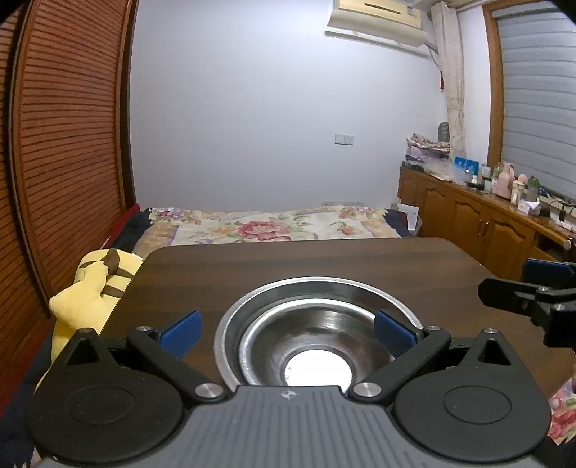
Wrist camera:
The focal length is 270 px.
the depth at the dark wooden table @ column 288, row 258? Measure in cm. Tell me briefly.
48.2 cm, roughly.
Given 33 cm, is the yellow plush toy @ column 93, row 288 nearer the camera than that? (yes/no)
no
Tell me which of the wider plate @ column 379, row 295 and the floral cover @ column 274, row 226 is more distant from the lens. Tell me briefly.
The more distant is the floral cover.
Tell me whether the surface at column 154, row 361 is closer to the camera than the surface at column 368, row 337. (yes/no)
yes
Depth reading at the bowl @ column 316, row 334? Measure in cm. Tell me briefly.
That's 24.9 cm.
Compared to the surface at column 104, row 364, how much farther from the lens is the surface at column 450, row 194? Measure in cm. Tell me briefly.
About 153.5 cm further away.
